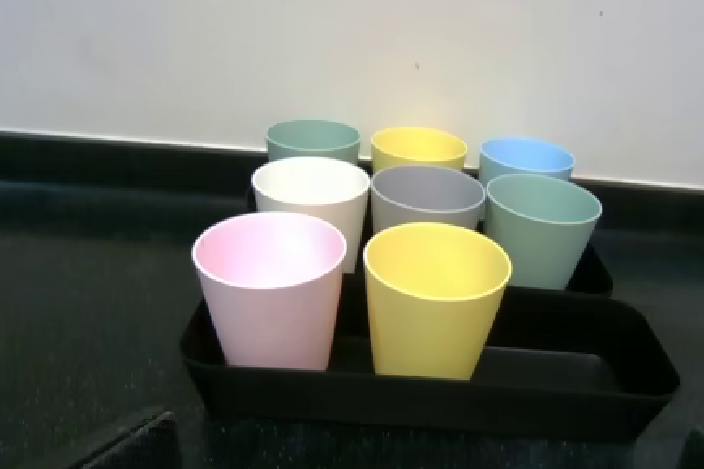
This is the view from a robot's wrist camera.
Q: For a two-finger grasp, how wide is the pink cup at [266, 253]? A rough figure will do. Spell it out.
A: Sixty-five millimetres.
Q: Can the hand, opened 40 millimetres, get around the yellow cup at [438, 268]? Yes or no?
A: No.
